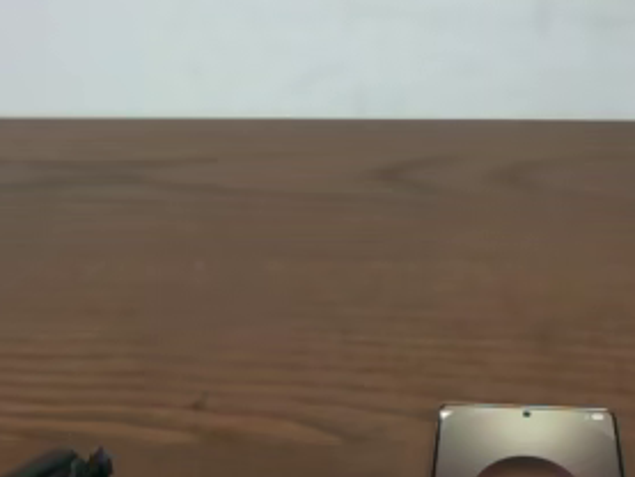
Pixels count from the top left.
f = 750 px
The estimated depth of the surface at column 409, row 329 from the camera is 380 mm.
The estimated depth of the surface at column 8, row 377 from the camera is 379 mm.
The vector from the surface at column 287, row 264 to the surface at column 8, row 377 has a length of 150 mm.
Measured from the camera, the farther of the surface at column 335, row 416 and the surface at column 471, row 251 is the surface at column 471, row 251.
